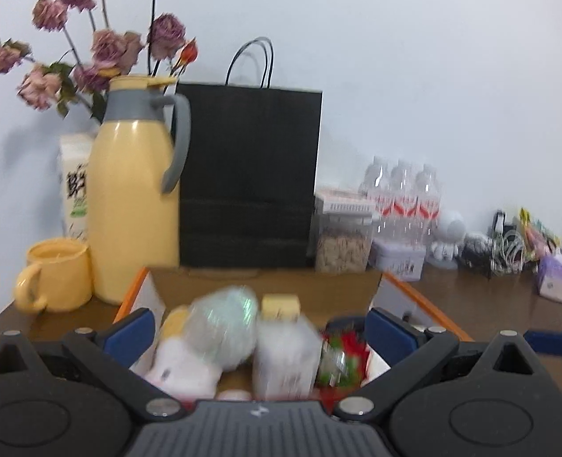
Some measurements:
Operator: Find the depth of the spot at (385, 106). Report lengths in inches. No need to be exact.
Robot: 26 inches
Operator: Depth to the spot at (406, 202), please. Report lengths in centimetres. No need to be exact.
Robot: 68 centimetres
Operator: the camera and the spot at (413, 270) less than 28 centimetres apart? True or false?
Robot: false
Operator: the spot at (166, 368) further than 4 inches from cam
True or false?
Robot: true
